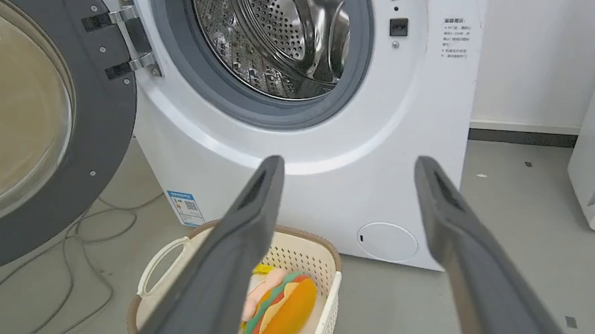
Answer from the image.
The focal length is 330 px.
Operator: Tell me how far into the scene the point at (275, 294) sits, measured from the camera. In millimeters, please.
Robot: The point at (275, 294) sits about 570 mm away.
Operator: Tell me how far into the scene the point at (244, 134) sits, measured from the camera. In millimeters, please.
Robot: The point at (244, 134) sits about 600 mm away.
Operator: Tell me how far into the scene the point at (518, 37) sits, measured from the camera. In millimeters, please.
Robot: The point at (518, 37) sits about 725 mm away.
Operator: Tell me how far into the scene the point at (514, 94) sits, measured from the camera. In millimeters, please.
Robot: The point at (514, 94) sits about 811 mm away.
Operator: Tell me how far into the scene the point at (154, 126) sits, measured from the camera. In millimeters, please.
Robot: The point at (154, 126) sits about 651 mm away.
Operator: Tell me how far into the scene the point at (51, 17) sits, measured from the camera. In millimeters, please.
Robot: The point at (51, 17) sits about 447 mm away.
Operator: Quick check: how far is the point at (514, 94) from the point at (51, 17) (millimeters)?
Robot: Best guess: 970 mm.
